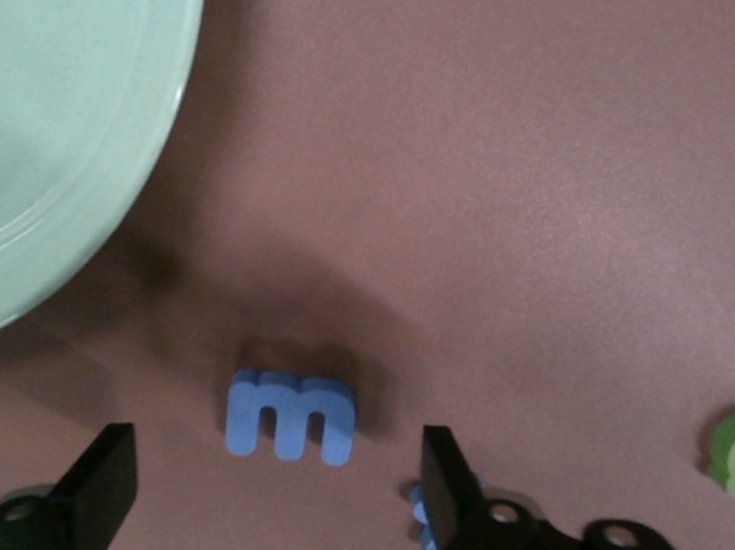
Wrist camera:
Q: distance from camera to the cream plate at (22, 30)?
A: 13.5 cm
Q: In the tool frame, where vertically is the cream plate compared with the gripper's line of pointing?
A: up: 11.8 cm
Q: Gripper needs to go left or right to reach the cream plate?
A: left
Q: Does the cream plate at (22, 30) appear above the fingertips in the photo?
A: yes
